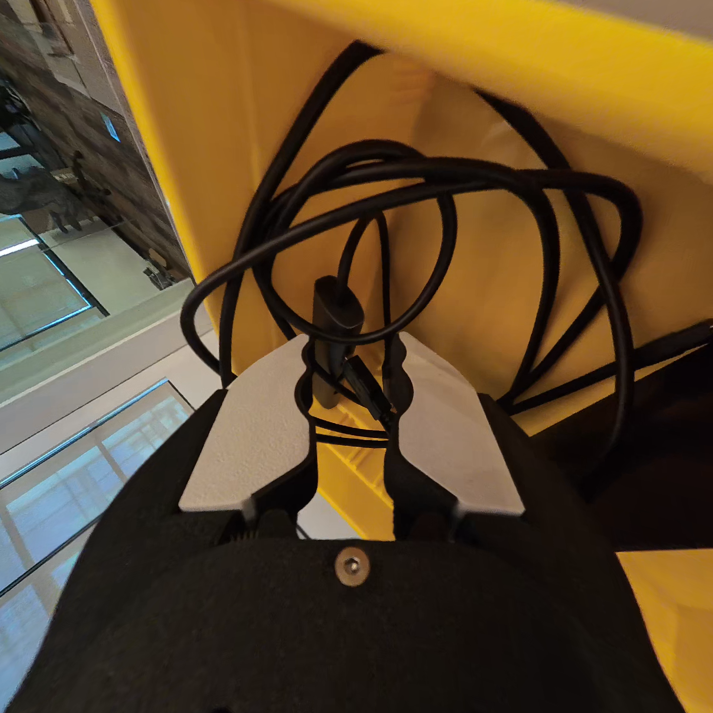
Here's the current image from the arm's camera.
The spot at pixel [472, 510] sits 6.2 cm from the camera.
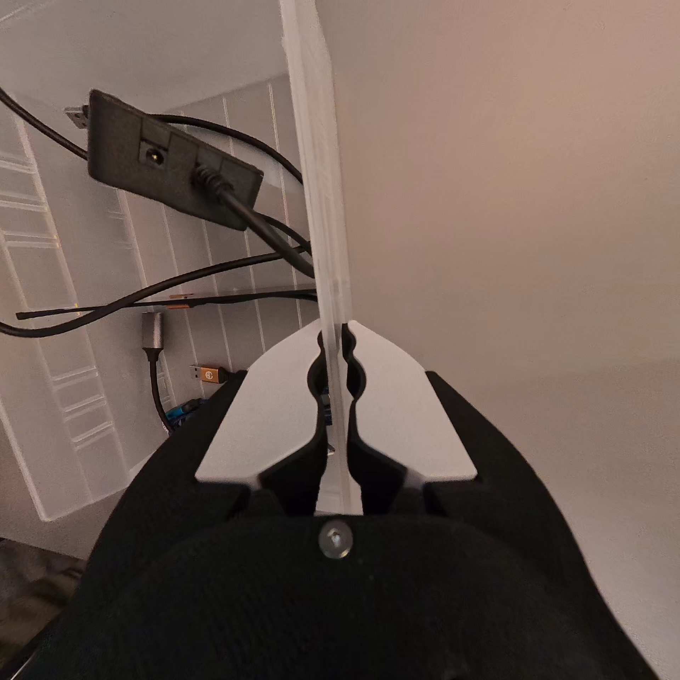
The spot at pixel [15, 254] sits 17.1 cm from the camera.
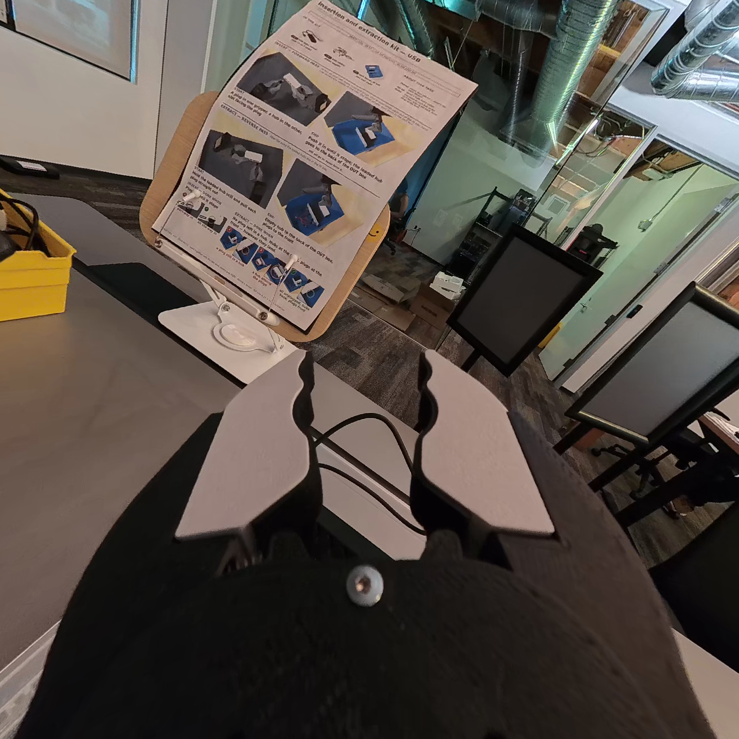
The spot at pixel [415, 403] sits 206.4 cm from the camera.
